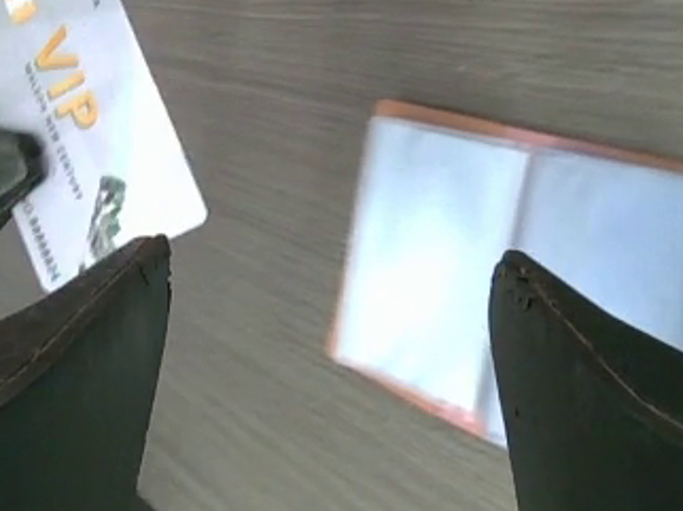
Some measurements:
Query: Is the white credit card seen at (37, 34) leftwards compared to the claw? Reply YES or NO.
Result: YES
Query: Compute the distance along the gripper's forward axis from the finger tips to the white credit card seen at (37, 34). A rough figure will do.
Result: 8 cm
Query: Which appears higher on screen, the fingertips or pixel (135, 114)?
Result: pixel (135, 114)
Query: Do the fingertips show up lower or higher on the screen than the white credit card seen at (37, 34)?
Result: lower
